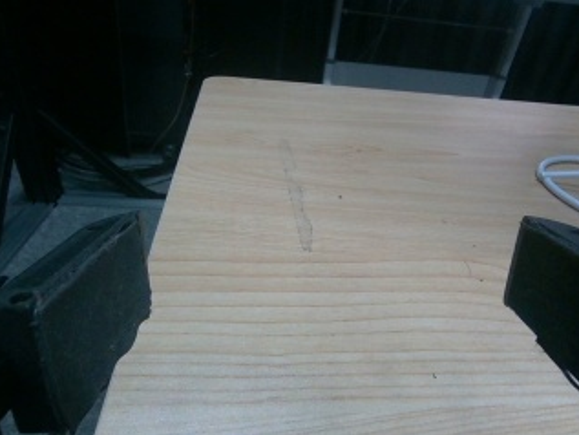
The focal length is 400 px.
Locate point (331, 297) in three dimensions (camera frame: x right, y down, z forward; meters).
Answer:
(0.019, 0.037, 0.184)

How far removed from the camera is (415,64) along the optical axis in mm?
1754

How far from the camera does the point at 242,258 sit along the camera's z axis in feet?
0.656

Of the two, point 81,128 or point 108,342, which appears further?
point 81,128

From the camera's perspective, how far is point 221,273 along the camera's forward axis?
0.190m

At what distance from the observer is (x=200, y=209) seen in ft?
0.770

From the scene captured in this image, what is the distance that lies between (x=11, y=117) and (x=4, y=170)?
0.162m

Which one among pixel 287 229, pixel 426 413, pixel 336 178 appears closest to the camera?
pixel 426 413

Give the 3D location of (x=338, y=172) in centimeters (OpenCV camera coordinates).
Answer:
(3.6, -3.3, 29.4)

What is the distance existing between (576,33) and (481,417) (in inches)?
76.58

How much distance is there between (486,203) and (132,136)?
1.605 metres

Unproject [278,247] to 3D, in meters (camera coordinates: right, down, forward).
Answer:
(-0.006, 0.016, 0.211)

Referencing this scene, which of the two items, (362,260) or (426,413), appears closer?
(426,413)

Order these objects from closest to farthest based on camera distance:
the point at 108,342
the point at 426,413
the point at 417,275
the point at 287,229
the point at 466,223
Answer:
1. the point at 108,342
2. the point at 426,413
3. the point at 417,275
4. the point at 287,229
5. the point at 466,223

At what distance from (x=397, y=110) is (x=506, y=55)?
143.8 centimetres

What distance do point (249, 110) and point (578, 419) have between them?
1.111ft

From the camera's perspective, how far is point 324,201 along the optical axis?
0.256 meters

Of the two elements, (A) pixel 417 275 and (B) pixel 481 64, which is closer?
(A) pixel 417 275

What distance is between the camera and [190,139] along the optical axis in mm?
318

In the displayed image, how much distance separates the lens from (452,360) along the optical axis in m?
0.159

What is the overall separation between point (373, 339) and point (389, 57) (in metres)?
1.797

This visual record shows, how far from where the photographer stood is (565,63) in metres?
1.609

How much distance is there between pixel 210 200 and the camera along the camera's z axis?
0.244m
